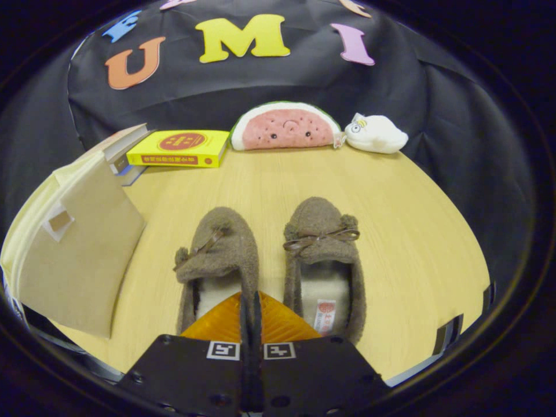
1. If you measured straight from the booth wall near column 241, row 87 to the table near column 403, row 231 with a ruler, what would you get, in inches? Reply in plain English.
The straight-line distance between the booth wall near column 241, row 87 and the table near column 403, row 231 is 29.4 in.
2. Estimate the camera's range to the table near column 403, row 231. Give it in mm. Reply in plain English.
From where the picture was taken, the table near column 403, row 231 is about 251 mm away.
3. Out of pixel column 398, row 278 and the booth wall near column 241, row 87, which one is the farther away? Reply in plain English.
Between pixel column 398, row 278 and the booth wall near column 241, row 87, the one lying at greater depth is the booth wall near column 241, row 87.
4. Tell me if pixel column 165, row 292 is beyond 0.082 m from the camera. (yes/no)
Yes.
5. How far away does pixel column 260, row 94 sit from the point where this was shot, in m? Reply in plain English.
Pixel column 260, row 94 is at a depth of 0.603 m.
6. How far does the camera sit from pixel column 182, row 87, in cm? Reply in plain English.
The distance between the lens and pixel column 182, row 87 is 51.7 cm.
